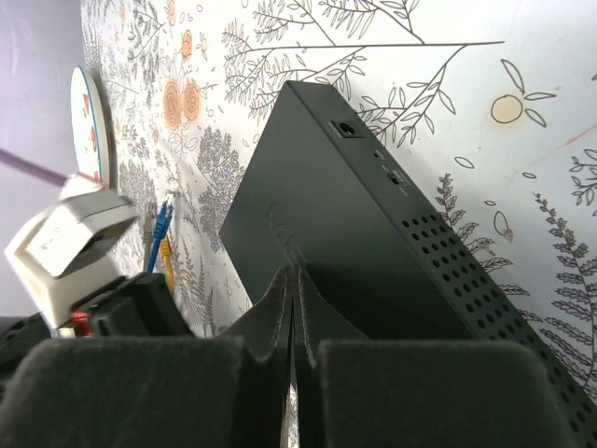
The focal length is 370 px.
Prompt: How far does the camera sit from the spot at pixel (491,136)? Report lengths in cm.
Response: 10.8 cm

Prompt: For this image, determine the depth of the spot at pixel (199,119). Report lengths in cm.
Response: 26.3 cm

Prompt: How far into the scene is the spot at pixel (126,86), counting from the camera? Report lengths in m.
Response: 0.397 m

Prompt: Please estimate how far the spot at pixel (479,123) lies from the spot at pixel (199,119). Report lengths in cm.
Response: 20.4 cm

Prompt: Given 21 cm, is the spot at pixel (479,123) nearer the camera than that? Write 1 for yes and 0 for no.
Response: 1

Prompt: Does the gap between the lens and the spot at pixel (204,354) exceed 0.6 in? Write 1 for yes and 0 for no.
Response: 1

